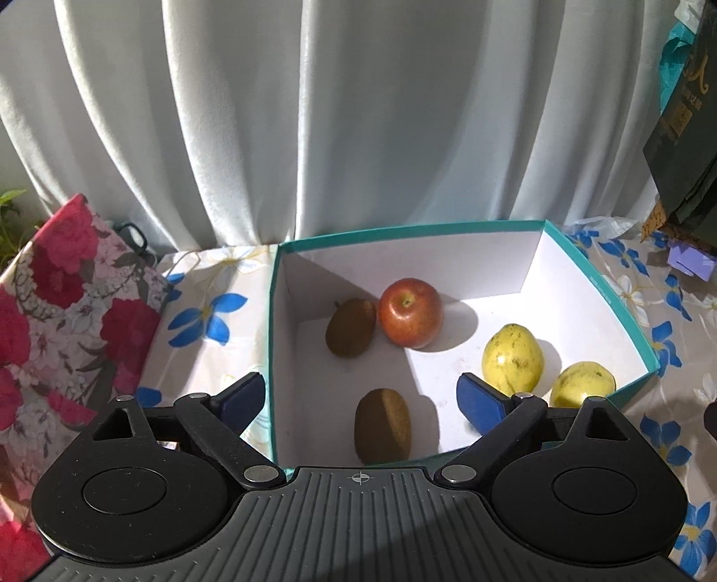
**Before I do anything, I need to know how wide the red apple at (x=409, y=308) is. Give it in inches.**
It measures about 2.5 inches.

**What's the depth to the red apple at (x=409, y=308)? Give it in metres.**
Approximately 0.308 metres.

